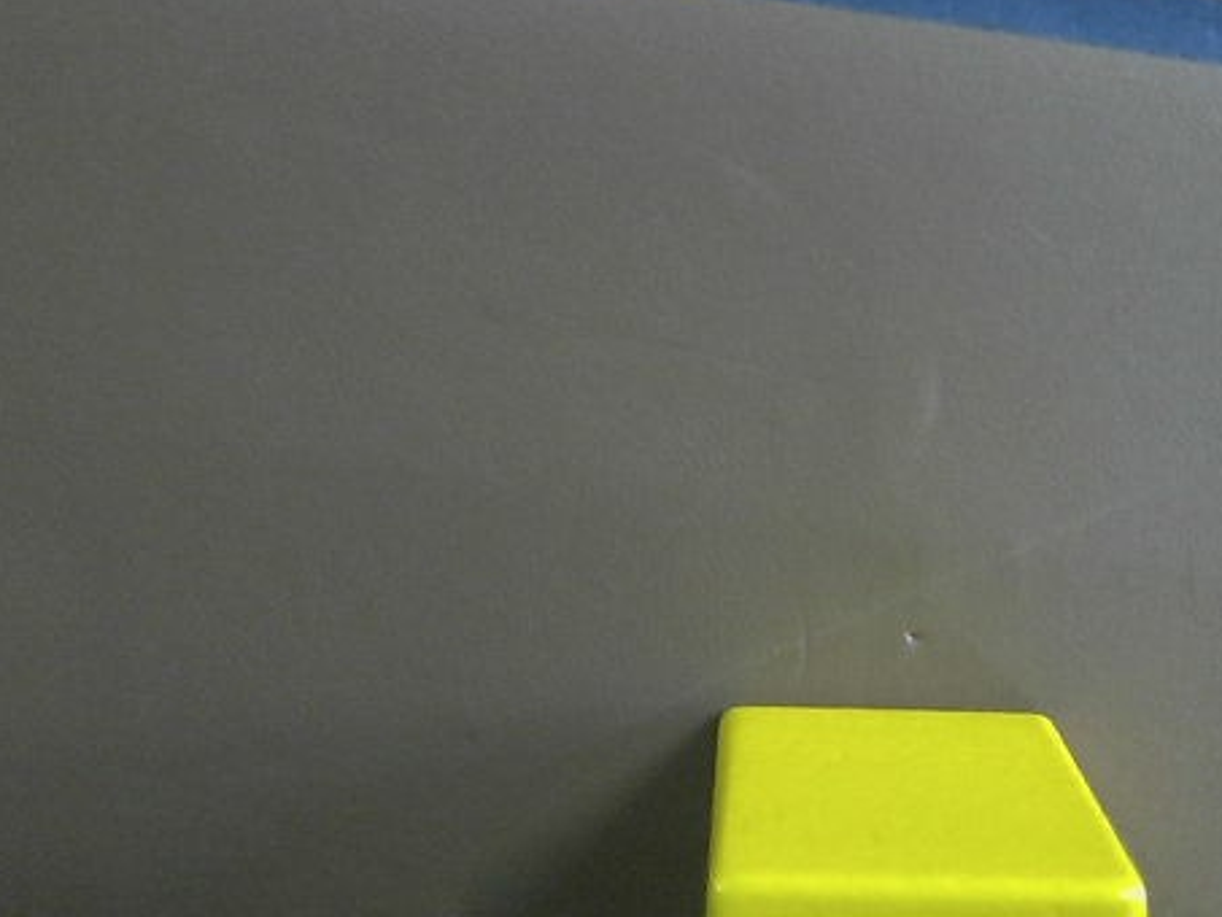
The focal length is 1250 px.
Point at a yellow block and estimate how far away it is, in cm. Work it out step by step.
Pixel: (848, 810)
Edge pixels: (713, 811), (1099, 811)
Apparent size = 1099 − 713 = 386 px
Physical size ≈ 4.8 cm
Depth = focal length × physical size ÷ apparent size = 1250 × 4.8 ÷ 386 = 15.5 cm
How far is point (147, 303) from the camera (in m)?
0.18
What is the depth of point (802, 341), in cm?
18.5
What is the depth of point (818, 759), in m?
0.17
